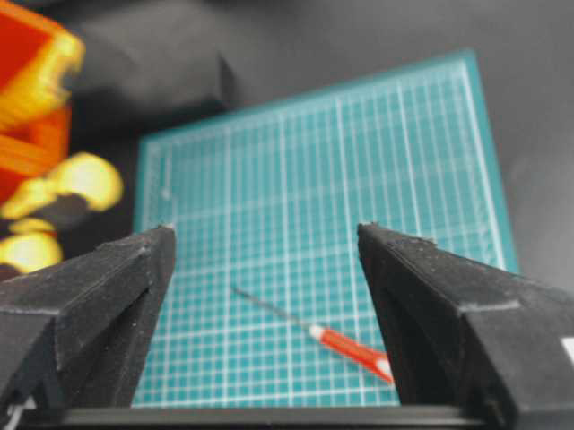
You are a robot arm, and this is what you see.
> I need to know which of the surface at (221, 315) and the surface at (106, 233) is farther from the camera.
surface at (106, 233)
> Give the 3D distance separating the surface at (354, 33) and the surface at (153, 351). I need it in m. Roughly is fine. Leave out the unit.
0.32
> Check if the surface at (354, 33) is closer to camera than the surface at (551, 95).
no
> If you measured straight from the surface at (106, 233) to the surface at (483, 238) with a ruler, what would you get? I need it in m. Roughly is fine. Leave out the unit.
0.32
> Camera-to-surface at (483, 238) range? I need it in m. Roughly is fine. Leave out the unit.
0.39
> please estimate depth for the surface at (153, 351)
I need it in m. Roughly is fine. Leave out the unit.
0.45
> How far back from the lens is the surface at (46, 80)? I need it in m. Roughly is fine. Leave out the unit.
0.35
